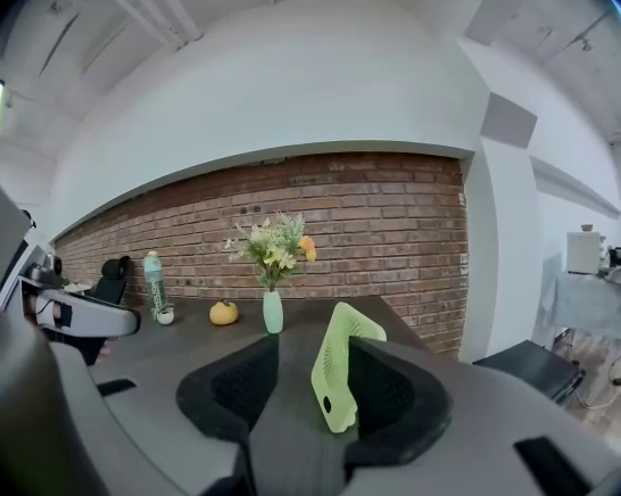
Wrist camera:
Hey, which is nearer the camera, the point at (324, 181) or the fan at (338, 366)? fan at (338, 366)
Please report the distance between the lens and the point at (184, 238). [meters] 0.859
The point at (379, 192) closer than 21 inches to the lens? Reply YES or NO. NO
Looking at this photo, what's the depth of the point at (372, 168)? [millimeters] 755
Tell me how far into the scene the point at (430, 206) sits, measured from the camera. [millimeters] 730
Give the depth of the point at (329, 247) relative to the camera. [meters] 0.781
